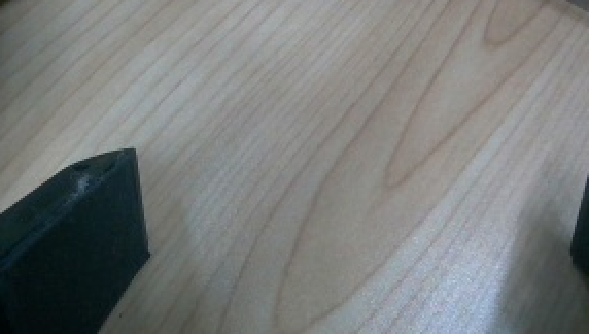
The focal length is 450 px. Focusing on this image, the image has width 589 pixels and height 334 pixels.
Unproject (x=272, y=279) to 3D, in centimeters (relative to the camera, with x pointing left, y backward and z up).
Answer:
(0.4, -9.4, -2.3)

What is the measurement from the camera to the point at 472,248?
0.095 meters

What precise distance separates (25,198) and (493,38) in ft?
0.368

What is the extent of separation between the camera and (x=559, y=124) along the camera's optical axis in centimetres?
10.5

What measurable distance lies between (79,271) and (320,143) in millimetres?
58

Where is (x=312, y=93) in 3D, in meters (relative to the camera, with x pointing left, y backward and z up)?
(-0.005, -0.112, 0.018)

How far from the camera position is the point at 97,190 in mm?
72

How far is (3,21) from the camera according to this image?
0.411 ft

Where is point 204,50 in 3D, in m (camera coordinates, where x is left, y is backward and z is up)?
(0.023, -0.119, 0.031)

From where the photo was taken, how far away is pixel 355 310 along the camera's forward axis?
0.091 m

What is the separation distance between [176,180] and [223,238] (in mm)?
18

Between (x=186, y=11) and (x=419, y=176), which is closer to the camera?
(x=419, y=176)

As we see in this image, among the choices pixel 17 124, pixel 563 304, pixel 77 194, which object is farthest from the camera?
pixel 17 124

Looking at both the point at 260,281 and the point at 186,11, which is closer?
the point at 260,281

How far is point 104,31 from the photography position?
0.401 feet

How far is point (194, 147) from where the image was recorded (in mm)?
107

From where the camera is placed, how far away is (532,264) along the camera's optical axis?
0.093m

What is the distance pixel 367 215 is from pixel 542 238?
0.038 meters

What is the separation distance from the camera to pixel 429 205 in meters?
0.099

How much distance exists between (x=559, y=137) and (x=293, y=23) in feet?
0.241

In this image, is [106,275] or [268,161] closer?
[106,275]

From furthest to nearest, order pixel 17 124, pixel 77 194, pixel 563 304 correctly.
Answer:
pixel 17 124 > pixel 563 304 > pixel 77 194
